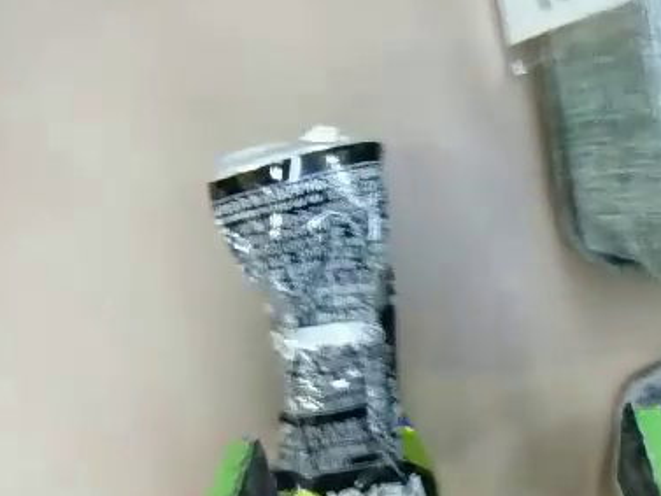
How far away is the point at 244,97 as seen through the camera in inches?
8.77

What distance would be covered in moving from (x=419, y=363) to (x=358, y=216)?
0.077m

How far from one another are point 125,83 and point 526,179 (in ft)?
0.498

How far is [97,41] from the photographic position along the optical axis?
0.223 meters

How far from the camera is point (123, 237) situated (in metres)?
0.228

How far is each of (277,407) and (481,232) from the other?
0.098m

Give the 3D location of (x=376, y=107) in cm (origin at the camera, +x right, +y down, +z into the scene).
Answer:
(1.5, -5.0, 22.2)

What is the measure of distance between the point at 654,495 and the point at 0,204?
0.238m

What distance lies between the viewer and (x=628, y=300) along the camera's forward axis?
0.223m

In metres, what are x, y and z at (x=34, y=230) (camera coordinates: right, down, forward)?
(-0.115, -0.007, 0.229)

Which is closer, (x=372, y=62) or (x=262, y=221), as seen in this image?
(x=262, y=221)

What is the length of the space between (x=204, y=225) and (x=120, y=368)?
6.5 centimetres

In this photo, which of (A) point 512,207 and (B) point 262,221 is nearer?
(B) point 262,221

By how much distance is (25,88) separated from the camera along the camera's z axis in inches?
8.86

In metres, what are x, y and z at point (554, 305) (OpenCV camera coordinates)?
(0.083, 0.021, 0.224)

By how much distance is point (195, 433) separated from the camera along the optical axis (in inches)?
9.18

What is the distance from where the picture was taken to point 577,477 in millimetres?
229

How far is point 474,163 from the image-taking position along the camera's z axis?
0.222m

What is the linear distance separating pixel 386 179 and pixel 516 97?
0.056 m

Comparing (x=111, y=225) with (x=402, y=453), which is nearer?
(x=402, y=453)

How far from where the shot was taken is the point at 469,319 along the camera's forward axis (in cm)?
22.6
